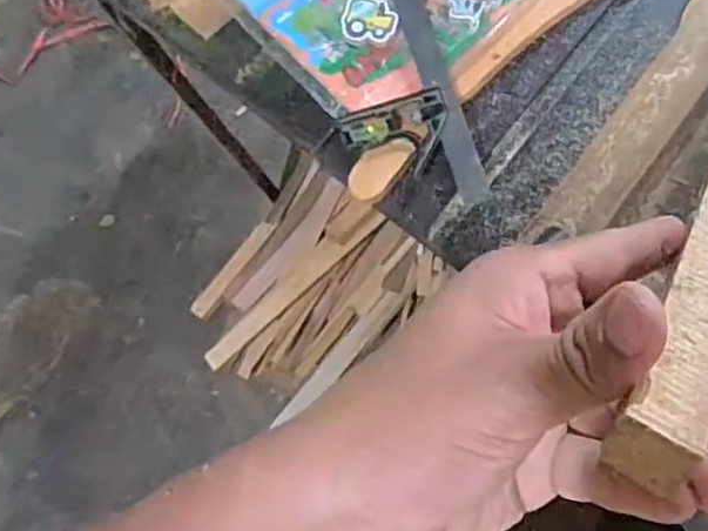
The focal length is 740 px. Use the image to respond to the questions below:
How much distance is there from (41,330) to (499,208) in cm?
126.9

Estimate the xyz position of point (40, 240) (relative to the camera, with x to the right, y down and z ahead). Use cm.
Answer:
(-61.7, -6.3, 164.8)

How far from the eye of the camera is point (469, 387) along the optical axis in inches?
8.39

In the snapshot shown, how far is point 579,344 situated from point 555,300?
43 mm

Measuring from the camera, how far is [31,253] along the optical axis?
1644 millimetres

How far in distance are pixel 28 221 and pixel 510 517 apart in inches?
61.80

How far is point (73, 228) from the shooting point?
1.649 meters

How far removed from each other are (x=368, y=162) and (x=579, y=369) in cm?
44.2

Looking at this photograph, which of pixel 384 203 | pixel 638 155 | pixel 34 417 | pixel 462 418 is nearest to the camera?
pixel 462 418

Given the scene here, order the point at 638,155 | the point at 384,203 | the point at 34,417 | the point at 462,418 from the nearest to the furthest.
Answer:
the point at 462,418
the point at 638,155
the point at 384,203
the point at 34,417

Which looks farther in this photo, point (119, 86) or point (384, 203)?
point (119, 86)

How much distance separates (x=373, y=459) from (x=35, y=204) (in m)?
1.590

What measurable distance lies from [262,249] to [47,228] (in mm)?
457

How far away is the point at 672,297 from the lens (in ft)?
0.752

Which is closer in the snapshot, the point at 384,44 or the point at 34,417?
the point at 384,44

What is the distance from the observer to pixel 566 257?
9.78 inches

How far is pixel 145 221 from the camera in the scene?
1638mm

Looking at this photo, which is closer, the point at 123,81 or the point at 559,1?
the point at 559,1

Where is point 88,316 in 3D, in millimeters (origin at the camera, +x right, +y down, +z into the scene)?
(-515, 90, 1639)

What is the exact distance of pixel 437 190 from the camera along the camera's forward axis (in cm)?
62.6

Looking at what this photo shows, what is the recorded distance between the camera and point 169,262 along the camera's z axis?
161.6 cm

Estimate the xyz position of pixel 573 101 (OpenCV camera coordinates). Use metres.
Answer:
(0.196, -0.146, 0.628)

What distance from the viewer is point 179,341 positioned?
5.288 ft
